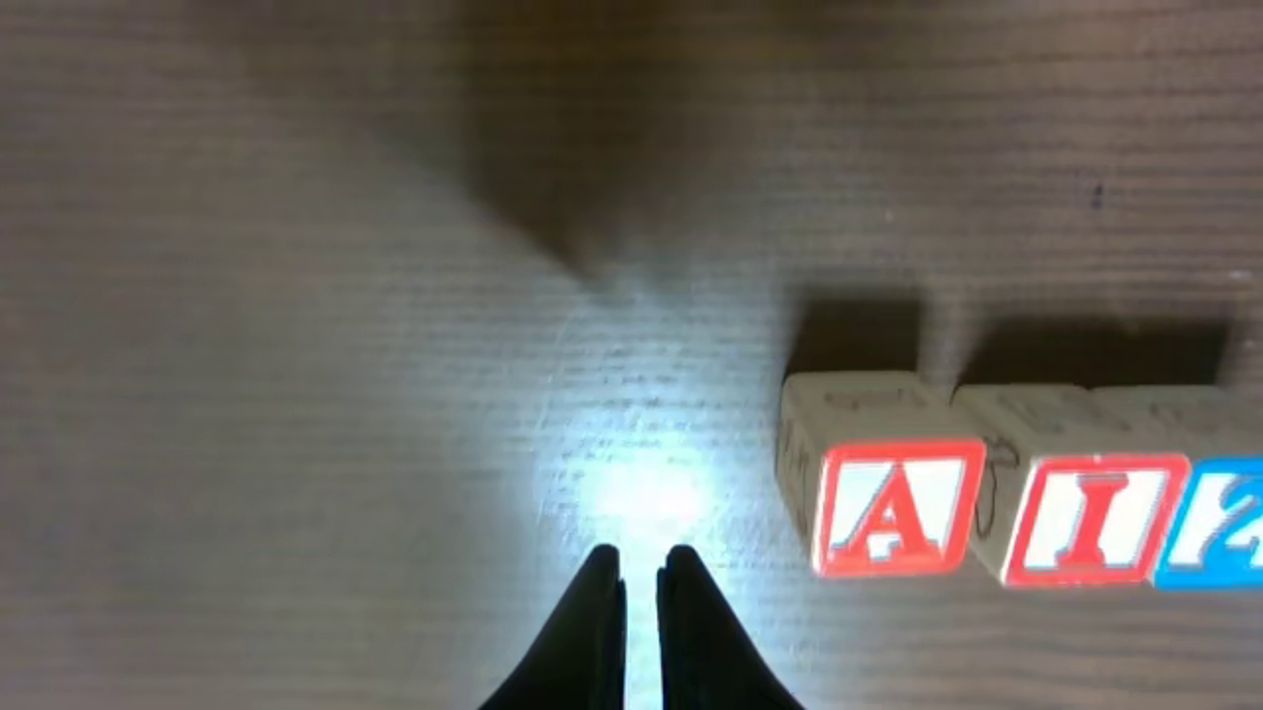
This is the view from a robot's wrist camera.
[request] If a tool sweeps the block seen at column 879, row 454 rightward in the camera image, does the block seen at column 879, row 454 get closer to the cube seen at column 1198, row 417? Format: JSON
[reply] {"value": "yes"}
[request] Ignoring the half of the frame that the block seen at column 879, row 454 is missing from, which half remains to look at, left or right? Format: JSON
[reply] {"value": "right"}
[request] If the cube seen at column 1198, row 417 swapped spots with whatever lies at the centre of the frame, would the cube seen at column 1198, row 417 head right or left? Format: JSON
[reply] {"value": "left"}
